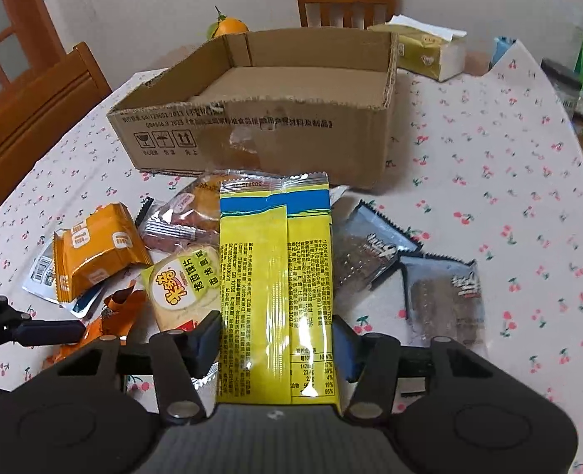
The surface at x=149, y=180 or the surface at x=499, y=347: which one is nearer the camera?
the surface at x=499, y=347
If I'm looking through this camera, how far away is the surface at x=441, y=264?
about 18.4 cm
How far is the surface at x=87, y=399 from the surface at x=194, y=265?
about 15.2 cm
Please tell me the depth of the surface at x=87, y=399 as seen from the camera.
about 4.7 cm
quick check: the surface at x=194, y=265 or the surface at x=237, y=13 closer to cam?
the surface at x=194, y=265
I need the actual distance from the surface at x=441, y=264 to the surface at x=271, y=232, not the on-screen one.
about 11.3 cm
